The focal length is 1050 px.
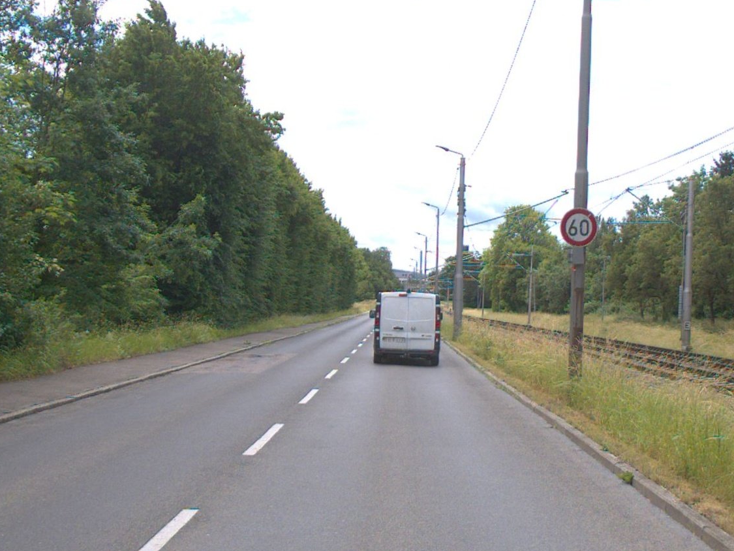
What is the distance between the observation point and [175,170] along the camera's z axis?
44.5m

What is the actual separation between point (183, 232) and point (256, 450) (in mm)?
26046

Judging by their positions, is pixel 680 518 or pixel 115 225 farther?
pixel 115 225

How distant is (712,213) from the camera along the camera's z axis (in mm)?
68063

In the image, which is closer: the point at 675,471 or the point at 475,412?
the point at 675,471

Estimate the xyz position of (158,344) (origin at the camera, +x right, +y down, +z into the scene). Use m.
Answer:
(-6.12, 1.94, 31.38)

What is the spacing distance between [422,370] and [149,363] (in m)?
6.83

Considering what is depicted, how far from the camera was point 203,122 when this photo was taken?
157 ft

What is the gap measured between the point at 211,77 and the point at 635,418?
1370 inches

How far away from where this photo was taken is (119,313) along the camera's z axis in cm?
3383

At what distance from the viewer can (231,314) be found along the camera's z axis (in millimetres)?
49159

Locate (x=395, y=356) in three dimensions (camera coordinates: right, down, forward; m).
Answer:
(0.77, 2.07, 28.26)

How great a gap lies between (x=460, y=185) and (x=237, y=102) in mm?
11541

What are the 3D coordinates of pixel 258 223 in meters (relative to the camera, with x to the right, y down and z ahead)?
(-5.71, -2.59, 56.20)

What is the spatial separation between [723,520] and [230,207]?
41.3 m

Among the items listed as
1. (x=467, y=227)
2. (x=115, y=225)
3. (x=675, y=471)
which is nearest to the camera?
(x=675, y=471)

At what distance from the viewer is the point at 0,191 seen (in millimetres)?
19427

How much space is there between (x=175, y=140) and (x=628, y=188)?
2196 centimetres

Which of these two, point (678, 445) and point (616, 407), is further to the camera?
point (616, 407)

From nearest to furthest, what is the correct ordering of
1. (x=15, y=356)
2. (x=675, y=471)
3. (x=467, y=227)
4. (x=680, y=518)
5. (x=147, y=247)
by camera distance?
(x=680, y=518) < (x=675, y=471) < (x=15, y=356) < (x=147, y=247) < (x=467, y=227)

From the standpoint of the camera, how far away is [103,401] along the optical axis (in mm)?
17582

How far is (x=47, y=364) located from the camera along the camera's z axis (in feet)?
69.4

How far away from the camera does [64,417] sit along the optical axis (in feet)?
49.4
